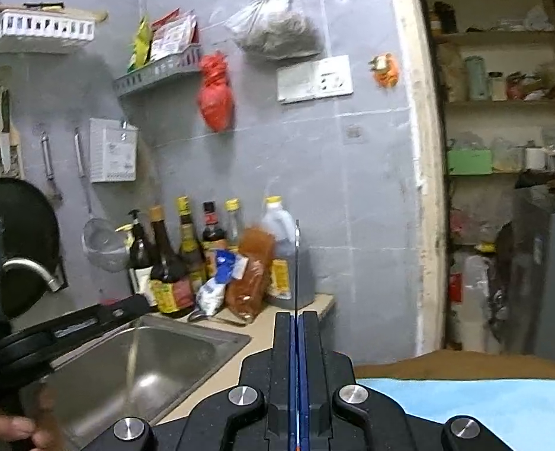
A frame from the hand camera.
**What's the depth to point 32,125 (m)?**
~0.698 m

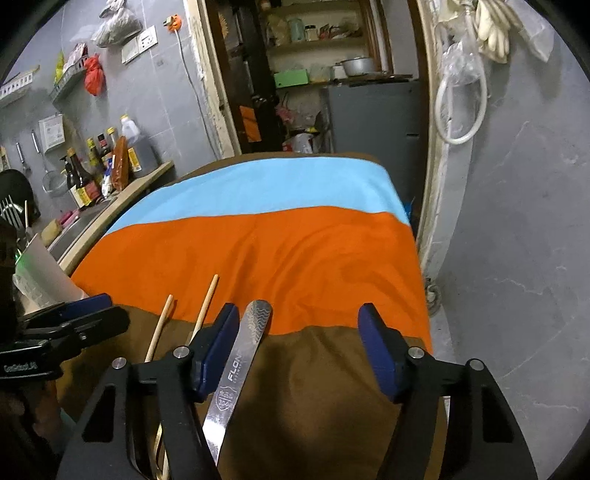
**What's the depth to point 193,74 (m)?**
~0.504 m

